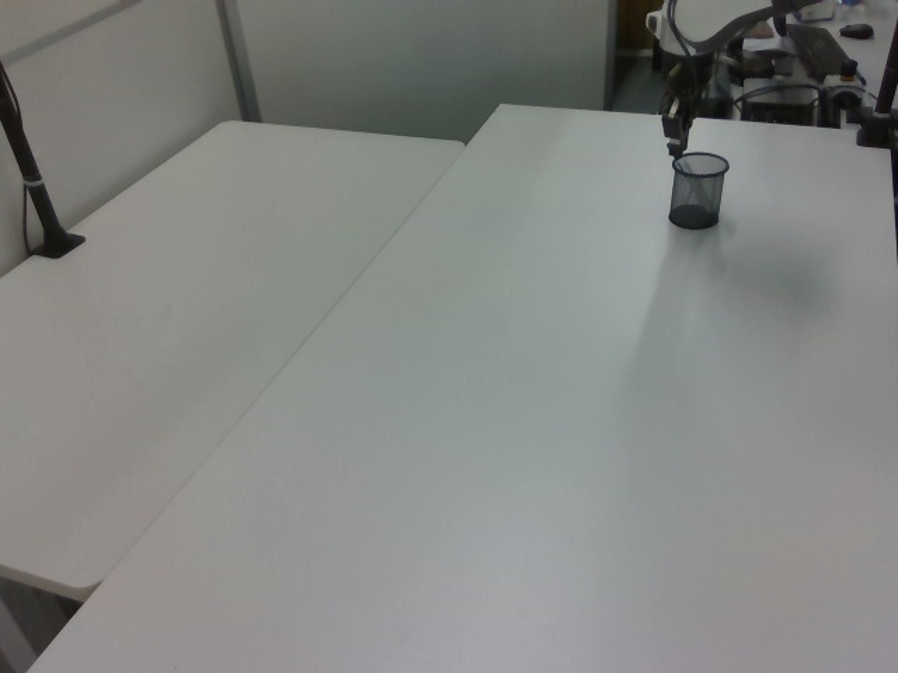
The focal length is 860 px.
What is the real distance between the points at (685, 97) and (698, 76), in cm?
3.8
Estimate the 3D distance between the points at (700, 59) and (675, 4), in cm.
16.9
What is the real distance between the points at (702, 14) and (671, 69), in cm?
19.4
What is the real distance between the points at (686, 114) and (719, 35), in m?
0.239
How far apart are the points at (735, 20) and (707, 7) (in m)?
0.039
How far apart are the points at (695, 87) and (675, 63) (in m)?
0.048
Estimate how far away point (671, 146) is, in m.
1.379
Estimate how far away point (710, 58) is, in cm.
127.2
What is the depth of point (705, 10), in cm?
108.5
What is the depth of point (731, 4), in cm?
106.4
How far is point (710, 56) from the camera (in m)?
1.270
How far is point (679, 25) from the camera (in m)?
1.121
